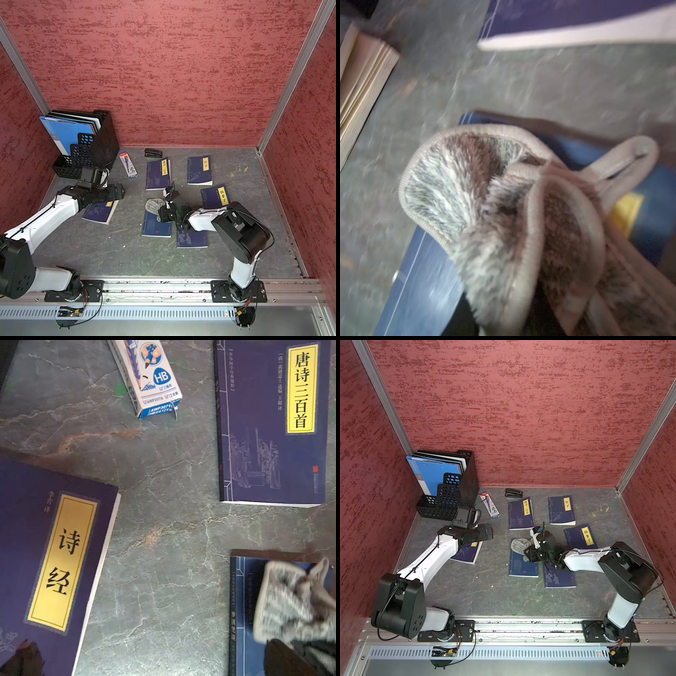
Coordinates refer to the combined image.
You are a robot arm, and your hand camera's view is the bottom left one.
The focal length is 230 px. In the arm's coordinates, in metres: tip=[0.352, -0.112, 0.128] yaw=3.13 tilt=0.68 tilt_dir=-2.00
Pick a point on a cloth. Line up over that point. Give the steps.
Cloth: pixel (298, 607)
Going straight down, the gripper lands at: (113, 602)
Gap right in the picture: about 0.176 m
Gap up in the picture: about -0.008 m
Picture right, in the arm's axes = (cos(yaw), sin(yaw)) = (cos(3.13), sin(3.13)) = (-1.000, 0.012)
Picture up, in the arm's axes = (-sin(yaw), cos(yaw)) = (-0.012, -1.000)
Move = gap right * picture right + gap up * picture up = 0.176 * (-1.000, 0.012) + (-0.008) * (-0.012, -1.000) = (-0.176, 0.010) m
New position = tip + move = (0.352, -0.112) + (-0.176, 0.010) = (0.176, -0.102) m
Length of the move = sqrt((-0.176)^2 + 0.010^2) = 0.176 m
Already lined up (within 0.02 m)? 0.176 >= 0.02, so no
